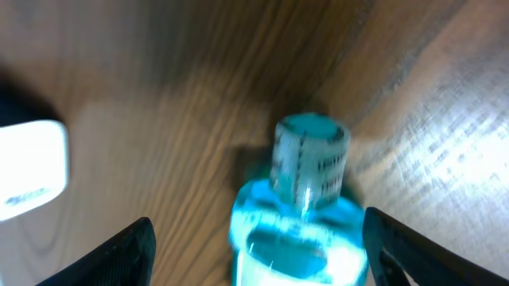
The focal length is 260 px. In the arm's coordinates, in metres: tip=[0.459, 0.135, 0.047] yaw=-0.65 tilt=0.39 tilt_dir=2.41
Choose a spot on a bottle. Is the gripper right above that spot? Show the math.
Bottle: at (296, 234)
Where the gripper would land: (272, 200)
Gap right in the picture: about 0.013 m
Gap up in the picture: about -0.013 m
Picture right, in the arm's axes = (cos(yaw), sin(yaw)) = (cos(-0.65), sin(-0.65)) = (0.796, -0.605)
Picture up, in the arm's axes = (-sin(yaw), cos(yaw)) = (0.605, 0.796)
Move = gap right * picture right + gap up * picture up = 0.013 * (0.796, -0.605) + (-0.013) * (0.605, 0.796) = (0.002, -0.018) m
New position = tip + move = (0.459, 0.135) + (0.002, -0.018) = (0.461, 0.117) m
Length of the move = sqrt(0.002^2 + (-0.018)^2) = 0.018 m
Lined up (within 0.02 m)? 0.018 < 0.02, so yes
